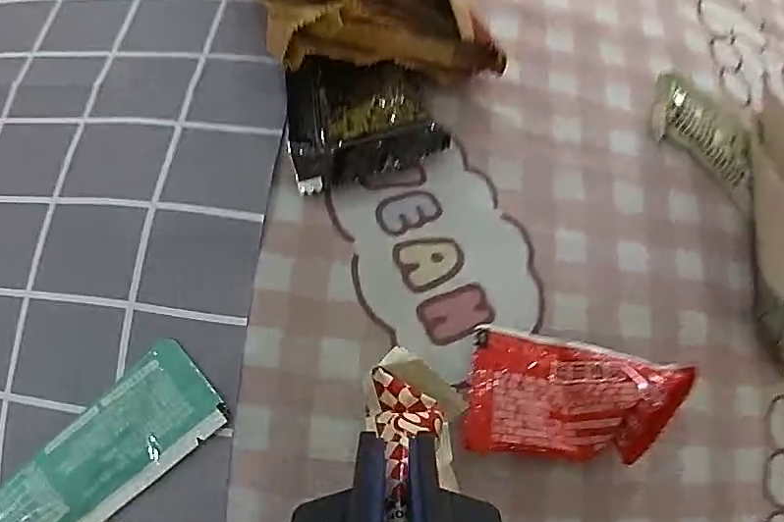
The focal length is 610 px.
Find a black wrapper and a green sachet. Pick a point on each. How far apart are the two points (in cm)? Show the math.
Black wrapper: pixel (364, 127), depth ≈ 19.0 cm
Green sachet: pixel (49, 499), depth ≈ 15.2 cm
Gap across the image ≈ 14.8 cm
Depth gap = 19.0 − 15.2 = 3.8 cm
Distance = √(gap across the image² + depth gap²) = √(14.8² + 3.8²) = 15.3 cm
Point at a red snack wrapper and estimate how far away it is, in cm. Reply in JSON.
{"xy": [565, 406], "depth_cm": 17.8}
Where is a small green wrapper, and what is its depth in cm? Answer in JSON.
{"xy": [702, 131], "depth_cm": 21.8}
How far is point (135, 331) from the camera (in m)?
0.17
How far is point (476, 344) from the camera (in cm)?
18.4
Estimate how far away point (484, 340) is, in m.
0.18
